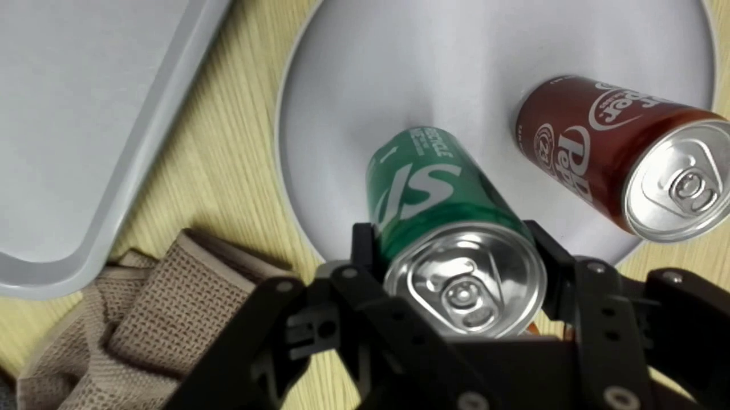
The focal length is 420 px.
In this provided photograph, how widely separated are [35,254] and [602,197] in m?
0.341

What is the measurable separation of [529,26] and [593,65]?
4.8cm

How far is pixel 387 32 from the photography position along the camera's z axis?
0.231 metres

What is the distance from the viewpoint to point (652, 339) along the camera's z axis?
0.392ft

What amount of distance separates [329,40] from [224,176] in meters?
0.109

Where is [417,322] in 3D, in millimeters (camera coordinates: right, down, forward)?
(10, 26, 90)

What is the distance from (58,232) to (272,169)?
14.8cm

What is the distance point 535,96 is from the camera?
0.794 ft

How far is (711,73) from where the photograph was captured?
243mm

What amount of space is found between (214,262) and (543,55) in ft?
0.770

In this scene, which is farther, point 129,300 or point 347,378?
point 347,378

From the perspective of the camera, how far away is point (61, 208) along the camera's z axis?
0.266 m

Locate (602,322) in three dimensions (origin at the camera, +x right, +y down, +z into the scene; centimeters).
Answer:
(5.0, 2.6, 9.0)

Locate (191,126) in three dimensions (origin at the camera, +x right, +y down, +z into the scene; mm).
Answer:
(-107, -44, 252)

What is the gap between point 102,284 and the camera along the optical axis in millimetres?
284

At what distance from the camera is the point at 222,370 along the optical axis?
85 millimetres

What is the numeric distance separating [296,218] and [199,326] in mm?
94

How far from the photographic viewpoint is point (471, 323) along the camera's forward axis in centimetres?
14.3

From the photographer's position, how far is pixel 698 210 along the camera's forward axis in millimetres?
171

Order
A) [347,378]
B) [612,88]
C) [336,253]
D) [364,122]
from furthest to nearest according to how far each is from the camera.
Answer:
[347,378] → [336,253] → [364,122] → [612,88]

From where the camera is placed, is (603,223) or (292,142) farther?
(603,223)

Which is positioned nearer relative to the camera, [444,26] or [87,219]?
[444,26]

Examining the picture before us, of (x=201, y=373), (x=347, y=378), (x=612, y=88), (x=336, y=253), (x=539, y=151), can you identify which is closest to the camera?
(x=201, y=373)
